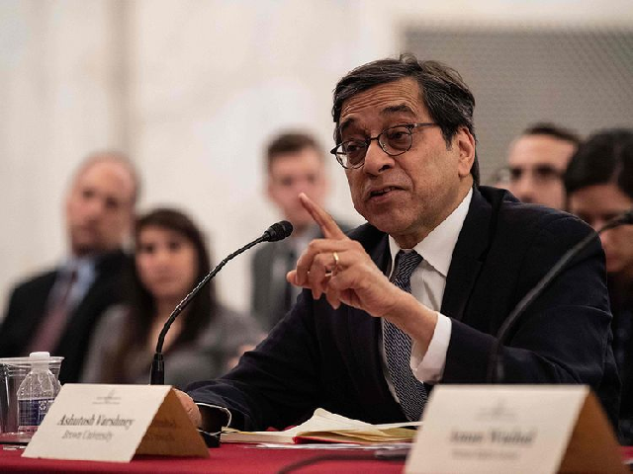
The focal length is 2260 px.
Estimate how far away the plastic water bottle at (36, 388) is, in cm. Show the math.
Opposite edges: (48, 352), (24, 433)
True size ≈ 15.8 cm
Apparent size = √((48 - 24)² + (433 - 352)²) = 84 px
Depth = focal length · true size / apparent size = 2260 · 15.8 / 84 = 425.1 cm
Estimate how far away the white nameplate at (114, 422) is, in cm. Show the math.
Opposite edges: (27, 444), (208, 448)
True size ≈ 28.6 cm
Apparent size = √((208 - 27)² + (448 - 444)²) = 181 px
Depth = focal length · true size / apparent size = 2260 · 28.6 / 181 = 357.1 cm
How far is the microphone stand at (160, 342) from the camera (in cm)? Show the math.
Opposite edges: (263, 234), (155, 384)
True size ≈ 35.3 cm
Apparent size = √((263 - 155)² + (384 - 234)²) = 185 px
Depth = focal length · true size / apparent size = 2260 · 35.3 / 185 = 431.2 cm
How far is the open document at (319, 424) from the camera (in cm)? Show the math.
Opposite edges: (223, 429), (418, 428)
True size ≈ 34.8 cm
Apparent size = √((418 - 223)² + (429 - 428)²) = 195 px
Depth = focal length · true size / apparent size = 2260 · 34.8 / 195 = 403.3 cm
